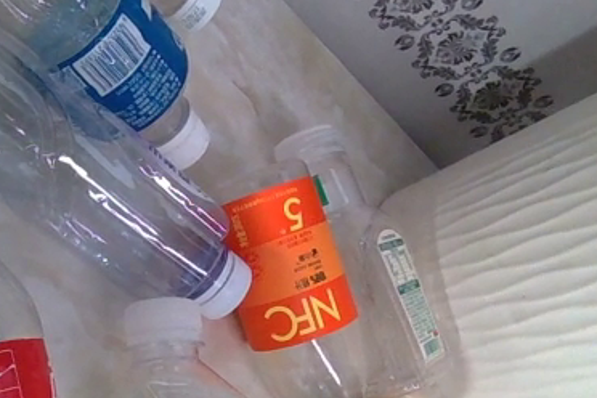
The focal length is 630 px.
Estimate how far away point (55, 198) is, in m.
0.250
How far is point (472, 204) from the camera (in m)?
0.392
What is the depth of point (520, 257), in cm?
35.3
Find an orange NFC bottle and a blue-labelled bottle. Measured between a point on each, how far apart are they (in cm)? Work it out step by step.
Orange NFC bottle: at (307, 334), depth ≈ 30.3 cm
Blue-labelled bottle: at (29, 137), depth ≈ 23.8 cm
Difference across the image ≈ 14.0 cm
Depth difference = 30.3 − 23.8 = 6.5 cm
Total distance = √(difference across the image² + depth difference²) = √(14.0² + 6.5²) = 15.4 cm
